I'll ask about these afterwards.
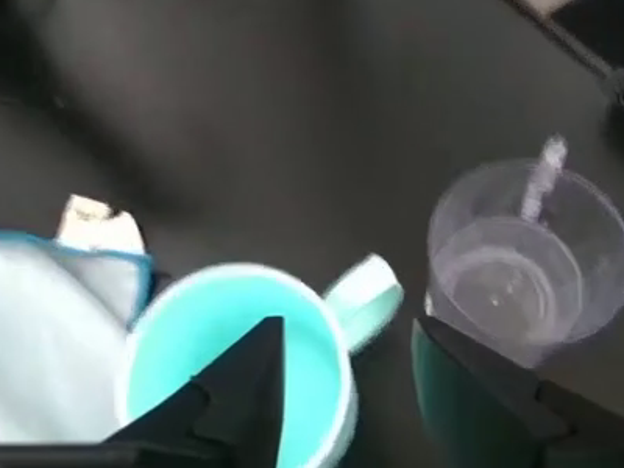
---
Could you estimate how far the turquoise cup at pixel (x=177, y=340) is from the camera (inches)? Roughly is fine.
Relative to the camera, the turquoise cup at pixel (x=177, y=340) sits at a depth of 8 inches.
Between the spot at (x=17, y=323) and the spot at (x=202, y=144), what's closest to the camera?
Measured from the camera, the closer of the spot at (x=17, y=323) and the spot at (x=202, y=144) is the spot at (x=17, y=323).
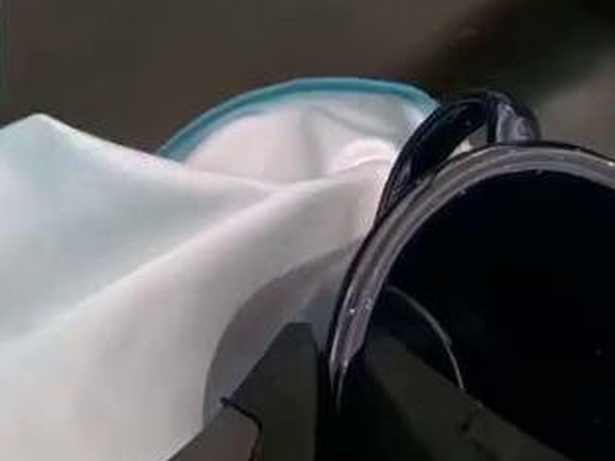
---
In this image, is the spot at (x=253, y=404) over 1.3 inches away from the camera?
yes
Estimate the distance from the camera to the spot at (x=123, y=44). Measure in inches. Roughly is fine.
The photo places the spot at (x=123, y=44) at a depth of 10 inches.
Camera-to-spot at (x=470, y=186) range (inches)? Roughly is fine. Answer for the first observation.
The spot at (x=470, y=186) appears at a camera distance of 8 inches.
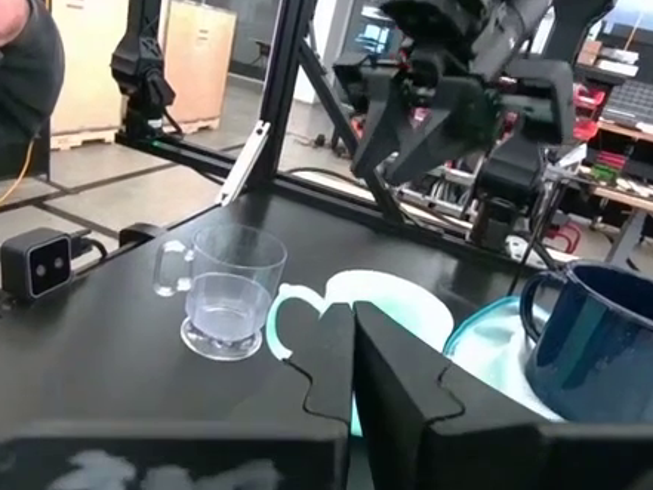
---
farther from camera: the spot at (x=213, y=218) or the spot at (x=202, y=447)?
Of the spot at (x=213, y=218) and the spot at (x=202, y=447), the camera is farther from the spot at (x=213, y=218).
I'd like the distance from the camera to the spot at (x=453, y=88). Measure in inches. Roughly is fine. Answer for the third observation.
In camera coordinates, the spot at (x=453, y=88) has a depth of 12 inches.
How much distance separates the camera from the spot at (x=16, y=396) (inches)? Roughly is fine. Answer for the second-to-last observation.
The distance between the lens and the spot at (x=16, y=396) is 6 inches.
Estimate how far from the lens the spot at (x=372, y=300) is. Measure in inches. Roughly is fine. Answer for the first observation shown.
From the lens, the spot at (x=372, y=300) is about 8 inches away.
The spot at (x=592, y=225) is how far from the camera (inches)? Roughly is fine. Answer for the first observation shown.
The distance from the camera to the spot at (x=592, y=225) is 8 inches.
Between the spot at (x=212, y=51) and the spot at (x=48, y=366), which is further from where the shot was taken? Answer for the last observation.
Of the spot at (x=48, y=366) and the spot at (x=212, y=51), the camera is farther from the spot at (x=212, y=51).
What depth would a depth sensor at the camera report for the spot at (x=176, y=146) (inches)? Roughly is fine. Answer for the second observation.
The depth of the spot at (x=176, y=146) is 9 inches.
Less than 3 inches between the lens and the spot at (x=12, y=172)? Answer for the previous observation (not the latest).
no
